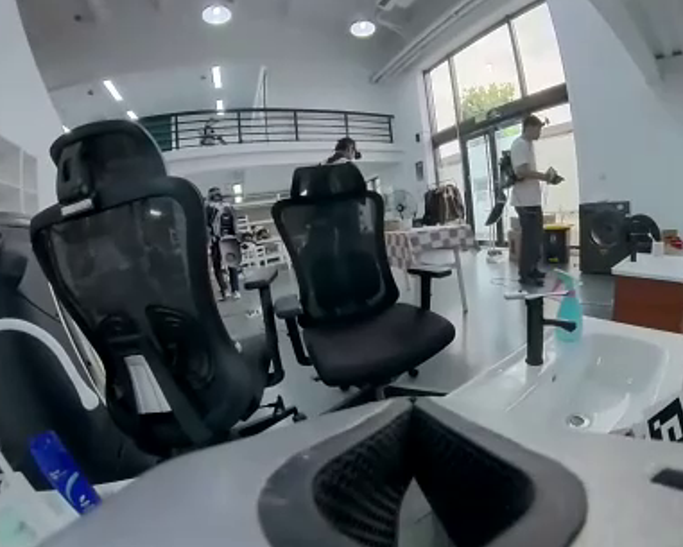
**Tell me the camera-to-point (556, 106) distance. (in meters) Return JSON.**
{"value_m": 3.03}

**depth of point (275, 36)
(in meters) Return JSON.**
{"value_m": 5.19}

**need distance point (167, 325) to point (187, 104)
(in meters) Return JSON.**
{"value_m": 7.39}

